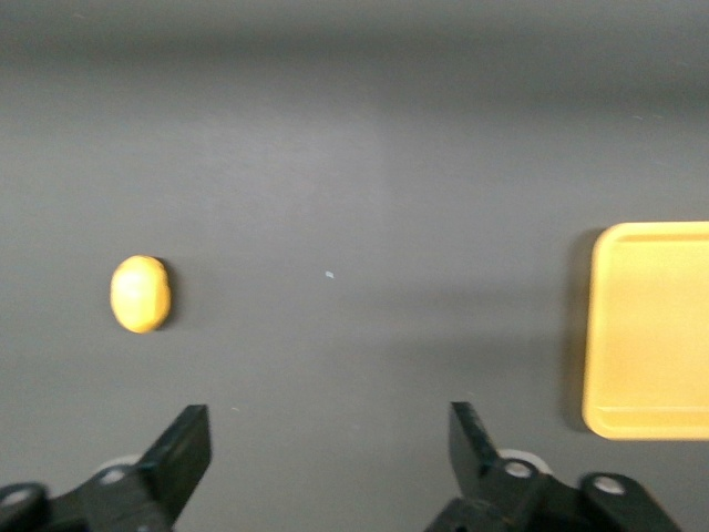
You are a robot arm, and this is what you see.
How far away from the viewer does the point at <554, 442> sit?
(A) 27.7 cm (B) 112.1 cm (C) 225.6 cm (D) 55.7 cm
(D) 55.7 cm
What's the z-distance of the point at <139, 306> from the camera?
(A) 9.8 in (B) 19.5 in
(B) 19.5 in
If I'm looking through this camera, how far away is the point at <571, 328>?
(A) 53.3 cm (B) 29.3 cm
(A) 53.3 cm
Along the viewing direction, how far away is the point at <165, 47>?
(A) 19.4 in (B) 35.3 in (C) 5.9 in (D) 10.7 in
(A) 19.4 in
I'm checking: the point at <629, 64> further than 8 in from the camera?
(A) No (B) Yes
(B) Yes
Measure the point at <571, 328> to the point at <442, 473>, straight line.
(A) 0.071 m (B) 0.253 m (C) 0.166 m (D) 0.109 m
(B) 0.253 m
